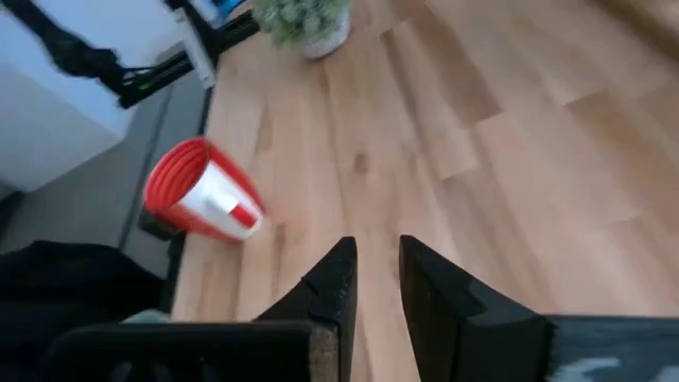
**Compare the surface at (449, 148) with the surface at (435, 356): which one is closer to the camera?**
surface at (435, 356)

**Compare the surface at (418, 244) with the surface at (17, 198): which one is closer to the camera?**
surface at (418, 244)

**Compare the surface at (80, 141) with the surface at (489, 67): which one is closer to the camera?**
surface at (489, 67)

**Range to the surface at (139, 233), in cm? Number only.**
208.2

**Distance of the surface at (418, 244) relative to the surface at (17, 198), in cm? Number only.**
462.7

